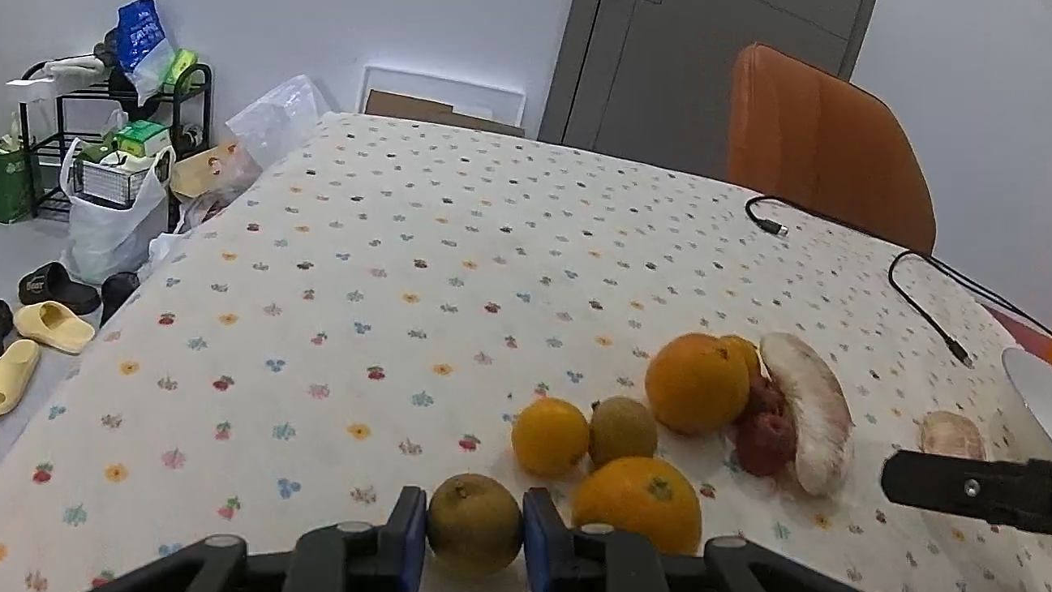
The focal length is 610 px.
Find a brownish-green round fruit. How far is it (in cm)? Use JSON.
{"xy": [474, 524], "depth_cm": 13.4}
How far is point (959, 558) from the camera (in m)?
0.193
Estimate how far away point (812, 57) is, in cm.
142.6
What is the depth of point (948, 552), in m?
0.195
